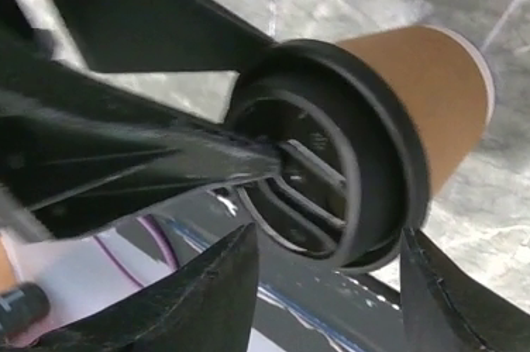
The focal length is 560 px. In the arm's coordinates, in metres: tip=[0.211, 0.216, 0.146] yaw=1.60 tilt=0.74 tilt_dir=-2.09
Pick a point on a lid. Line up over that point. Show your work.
Lid: at (336, 168)
Going straight down, the gripper lands at: (411, 178)
Offset right in the image ≈ -0.023 m
Offset up in the image ≈ 0.001 m
Image right, in the arm's axes = (cos(yaw), sin(yaw)) = (cos(1.60), sin(1.60)) = (-0.029, 1.000)
Image up, in the arm's axes = (-sin(yaw), cos(yaw)) = (-1.000, -0.029)
Move = offset right × image right + offset up × image up = -0.023 × (-0.029, 1.000) + 0.001 × (-1.000, -0.029) = (0.000, -0.023) m
New position = tip + move = (0.211, 0.216) + (0.000, -0.023) = (0.211, 0.193) m
Distance to move = √(0.000² + (-0.023)²) = 0.023 m
Lined up before the move (within 0.02 m)? 0.023 ≥ 0.02, so no
